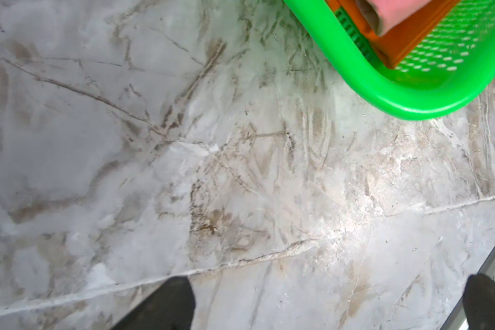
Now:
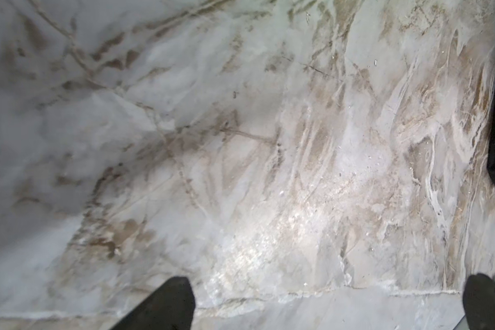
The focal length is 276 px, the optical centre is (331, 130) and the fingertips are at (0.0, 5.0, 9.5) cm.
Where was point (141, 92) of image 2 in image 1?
[193, 135]
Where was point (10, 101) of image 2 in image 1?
[136, 166]
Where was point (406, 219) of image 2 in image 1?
[417, 151]
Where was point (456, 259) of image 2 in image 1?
[486, 169]
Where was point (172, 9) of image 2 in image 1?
[190, 78]
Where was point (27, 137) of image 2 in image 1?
[150, 182]
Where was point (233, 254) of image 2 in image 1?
[284, 214]
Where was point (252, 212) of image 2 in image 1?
[286, 184]
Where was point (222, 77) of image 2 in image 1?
[234, 105]
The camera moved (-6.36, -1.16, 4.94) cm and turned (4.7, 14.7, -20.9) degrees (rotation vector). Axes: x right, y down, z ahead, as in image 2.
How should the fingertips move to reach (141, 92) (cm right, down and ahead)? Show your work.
In image 1: (193, 135)
Lens distortion: small
With the camera's turn undone = (193, 135) rotated by (-4.7, -14.7, 20.9) degrees = (96, 87)
Parallax in x = 96 − 141 = -45 px
Pixels from centre = 96 − 331 = -235 px
Depth = (focal length × move right − pixels from centre × move ahead) / parallax = (276 × (-6.36) − (-235) × 4.94) / (-45) = (-1755.36 − (-1160.9)) / (-45) = -594.46 / (-45) = 13.2 cm
Right of the camera = (x − centre x) × depth / focal length = (141 − 331) × 13.2 / 276 = -9.1 cm
Down from the camera = (y − centre y) × depth / focal length = (92 − 130) × 13.2 / 276 = -1.8 cm
Offset = (right, down, depth) − fingertips = (-9.1, -1.8, 13.2) − (0.0, 5.0, 9.5) = (-9.1, -6.8, 3.7) cm
Is that point where the fingertips would close? no
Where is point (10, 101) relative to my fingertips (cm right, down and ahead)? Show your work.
In image 1: (136, 166)
Lens distortion: small, but non-square pixels can throw off triangulation
Estimated depth ≈ 10.9 cm
Right of the camera = (x − centre x) × depth / focal length = (10 − 331) × 10.9 / 276 = -12.7 cm
Down from the camera = (y − centre y) × depth / focal length = (101 − 130) × 10.9 / 276 = -1.1 cm
Offset = (right, down, depth) − fingertips = (-12.7, -1.1, 10.9) − (0.0, 5.0, 9.5) = (-12.7, -6.1, 1.4) cm
Is that point where the fingertips would close? no
